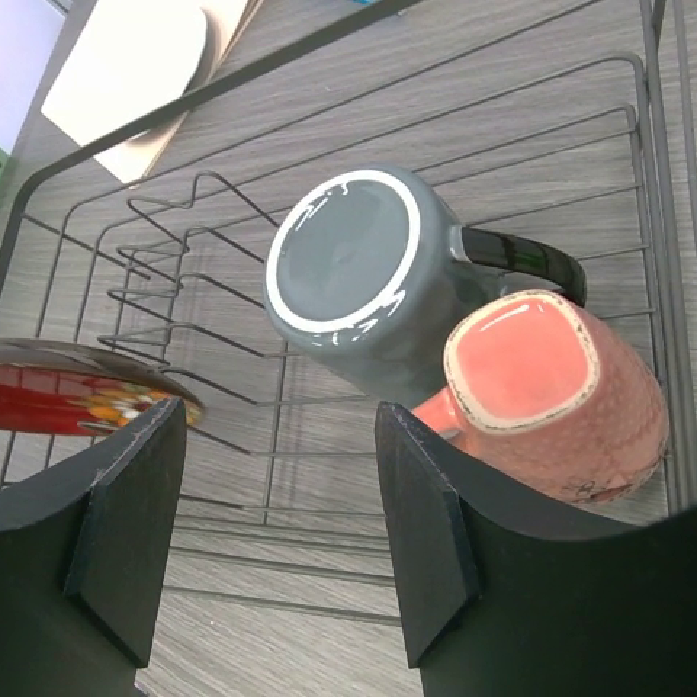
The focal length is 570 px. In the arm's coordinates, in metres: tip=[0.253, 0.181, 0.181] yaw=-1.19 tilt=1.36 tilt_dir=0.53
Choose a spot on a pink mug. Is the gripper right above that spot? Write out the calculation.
Pink mug: pixel (549, 398)
Going straight down, the gripper lands at: (485, 506)
Error right in the picture ~ 0.056 m
Error up in the picture ~ 0.009 m
Picture right, in the arm's axes = (cos(yaw), sin(yaw)) = (cos(-1.19), sin(-1.19)) = (0.372, -0.928)
Picture up, in the arm's axes = (-sin(yaw), cos(yaw)) = (0.928, 0.372)
Move = error right * picture right + error up * picture up = 0.056 * (0.372, -0.928) + 0.009 * (0.928, 0.372) = (0.029, -0.049) m
New position = tip + move = (0.253, 0.181) + (0.029, -0.049) = (0.282, 0.132) m
Length of the move = sqrt(0.029**2 + (-0.049)**2) = 0.057 m
Lined up (within 0.02 m)? 0.057 >= 0.02, so no
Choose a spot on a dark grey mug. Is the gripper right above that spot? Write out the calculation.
Dark grey mug: pixel (375, 275)
Going straight down, the gripper lands at: (485, 506)
Error right in the picture ~ 0.005 m, ignoring height (the point only appears left of the landing spot because of the viewpoint)
Error up in the picture ~ 0.069 m
Picture right, in the arm's axes = (cos(yaw), sin(yaw)) = (cos(-1.19), sin(-1.19)) = (0.372, -0.928)
Picture up, in the arm's axes = (-sin(yaw), cos(yaw)) = (0.928, 0.372)
Move = error right * picture right + error up * picture up = 0.005 * (0.372, -0.928) + 0.069 * (0.928, 0.372) = (0.066, 0.021) m
New position = tip + move = (0.253, 0.181) + (0.066, 0.021) = (0.319, 0.202) m
Length of the move = sqrt(0.066**2 + 0.021**2) = 0.069 m
Lined up (within 0.02 m)? 0.069 >= 0.02, so no
